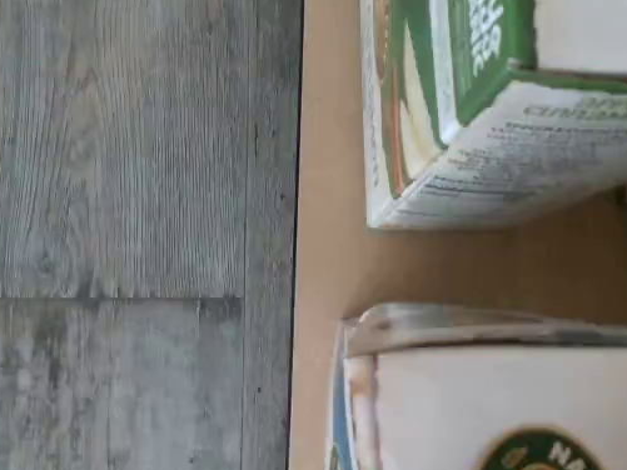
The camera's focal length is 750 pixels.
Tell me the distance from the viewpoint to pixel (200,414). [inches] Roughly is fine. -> 15
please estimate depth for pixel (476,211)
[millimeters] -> 257
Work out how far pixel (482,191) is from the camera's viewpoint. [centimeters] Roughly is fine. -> 21
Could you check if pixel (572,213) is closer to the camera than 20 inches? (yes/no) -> Yes
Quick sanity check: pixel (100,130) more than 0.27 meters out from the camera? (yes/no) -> Yes
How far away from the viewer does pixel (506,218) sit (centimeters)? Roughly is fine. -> 27
